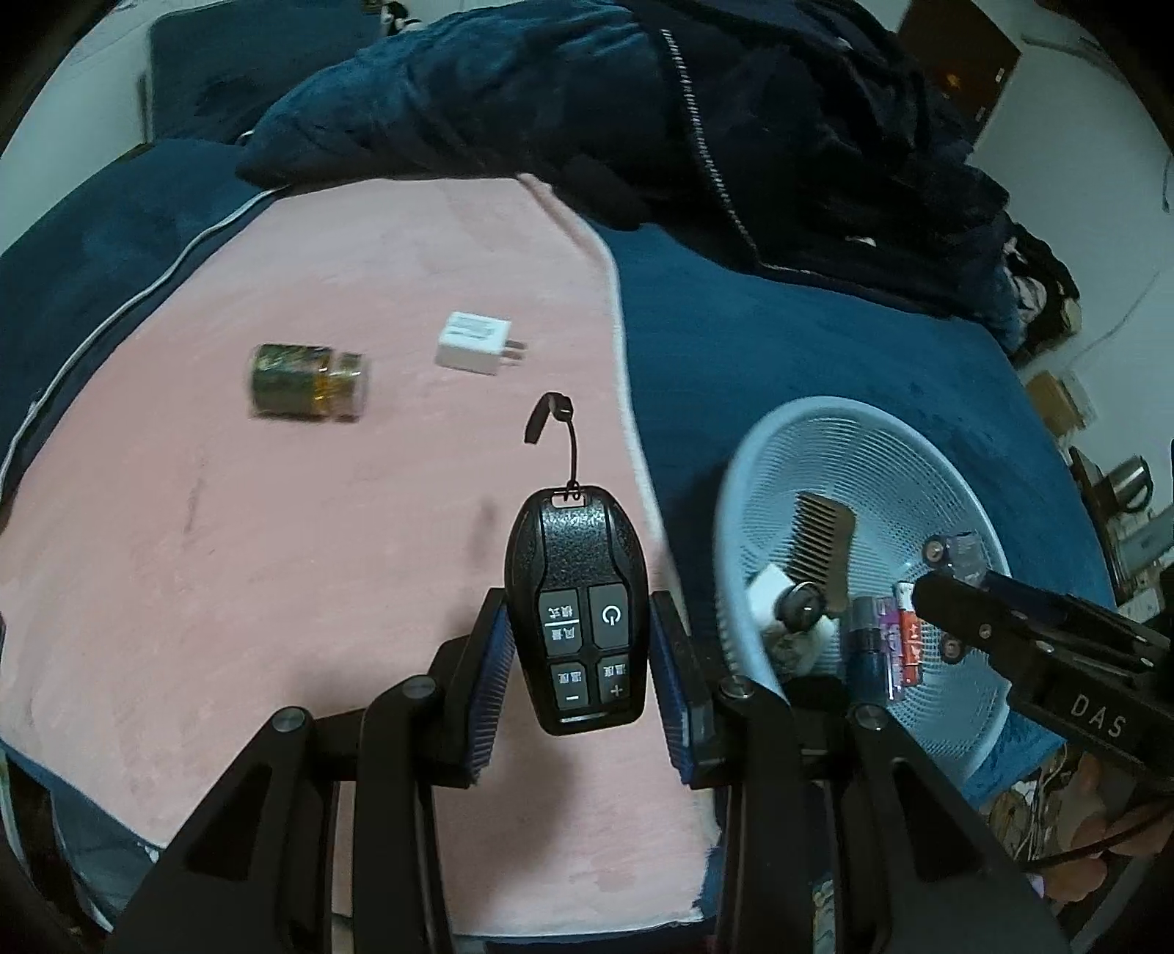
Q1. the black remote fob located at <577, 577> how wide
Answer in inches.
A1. Approx. 1.3 inches

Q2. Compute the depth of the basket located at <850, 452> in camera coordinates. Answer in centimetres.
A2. Approx. 29.0 centimetres

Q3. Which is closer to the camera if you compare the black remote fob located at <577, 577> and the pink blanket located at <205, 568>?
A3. The black remote fob

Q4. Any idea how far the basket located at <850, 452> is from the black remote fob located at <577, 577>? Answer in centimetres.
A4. Approx. 27.2 centimetres

